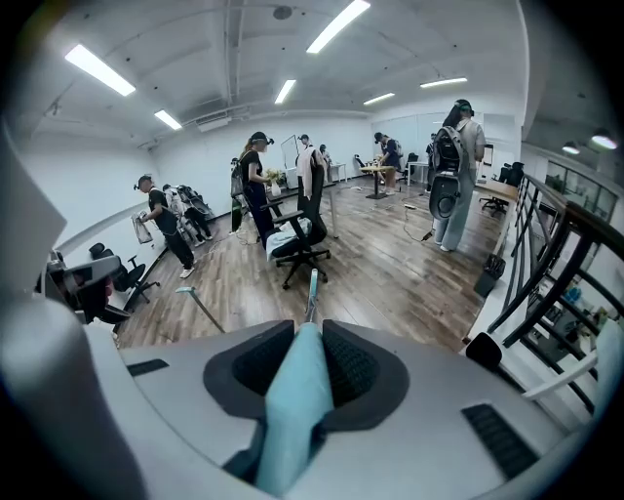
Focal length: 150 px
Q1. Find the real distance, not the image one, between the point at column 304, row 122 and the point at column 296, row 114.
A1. 0.37 m

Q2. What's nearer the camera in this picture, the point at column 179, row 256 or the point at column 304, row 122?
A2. The point at column 179, row 256

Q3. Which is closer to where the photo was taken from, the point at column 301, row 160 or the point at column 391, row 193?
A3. The point at column 301, row 160

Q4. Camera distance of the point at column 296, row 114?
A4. 3.92 m

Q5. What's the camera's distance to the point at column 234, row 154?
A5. 3.93 m

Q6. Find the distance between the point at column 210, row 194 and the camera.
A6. 4.17 m

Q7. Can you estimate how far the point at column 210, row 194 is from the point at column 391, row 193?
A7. 5.51 m

